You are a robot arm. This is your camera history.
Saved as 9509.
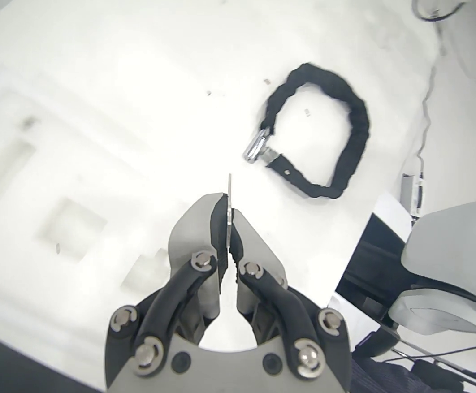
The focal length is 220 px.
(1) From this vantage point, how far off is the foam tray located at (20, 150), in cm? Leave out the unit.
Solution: 18.5
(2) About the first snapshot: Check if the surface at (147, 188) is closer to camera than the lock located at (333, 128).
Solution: Yes
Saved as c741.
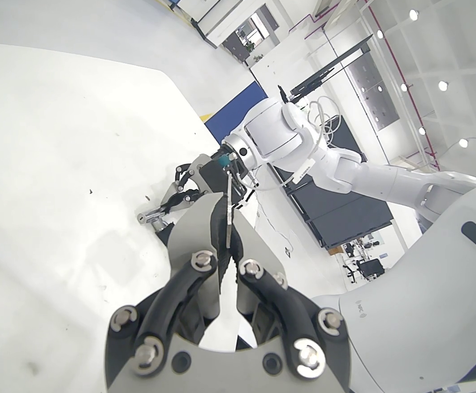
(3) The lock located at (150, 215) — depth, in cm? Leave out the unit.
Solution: 33.4
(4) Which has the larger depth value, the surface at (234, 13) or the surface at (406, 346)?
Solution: surface at (234, 13)
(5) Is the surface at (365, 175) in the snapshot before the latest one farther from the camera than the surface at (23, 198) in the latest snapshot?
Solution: Yes
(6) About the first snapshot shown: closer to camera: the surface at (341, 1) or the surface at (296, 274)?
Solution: surface at (296, 274)
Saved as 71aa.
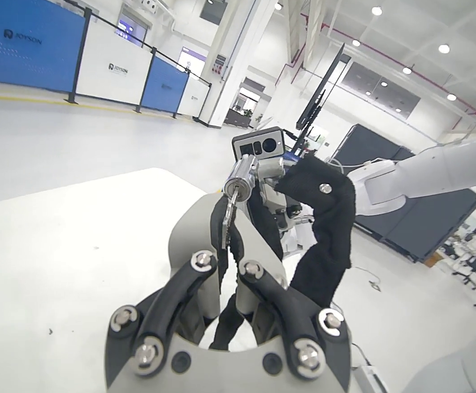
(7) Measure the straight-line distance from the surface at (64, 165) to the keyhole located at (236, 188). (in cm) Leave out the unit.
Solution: 196.5
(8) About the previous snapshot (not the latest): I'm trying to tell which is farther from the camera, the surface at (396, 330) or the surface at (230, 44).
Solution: surface at (230, 44)
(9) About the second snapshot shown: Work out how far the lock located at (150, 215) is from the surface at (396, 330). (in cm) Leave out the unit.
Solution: 45.3
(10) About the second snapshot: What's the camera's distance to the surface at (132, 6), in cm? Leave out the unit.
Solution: 270.1
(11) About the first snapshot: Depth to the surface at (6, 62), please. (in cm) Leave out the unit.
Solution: 21.3
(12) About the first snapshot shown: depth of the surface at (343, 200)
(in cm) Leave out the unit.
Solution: 37.4
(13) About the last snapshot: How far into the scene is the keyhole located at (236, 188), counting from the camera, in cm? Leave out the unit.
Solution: 14.2
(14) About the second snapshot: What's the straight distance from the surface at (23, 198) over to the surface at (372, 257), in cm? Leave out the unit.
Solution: 628.0
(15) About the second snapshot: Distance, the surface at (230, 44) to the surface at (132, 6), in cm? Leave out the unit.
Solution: 353.8
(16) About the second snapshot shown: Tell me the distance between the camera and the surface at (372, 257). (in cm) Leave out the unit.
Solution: 520.4
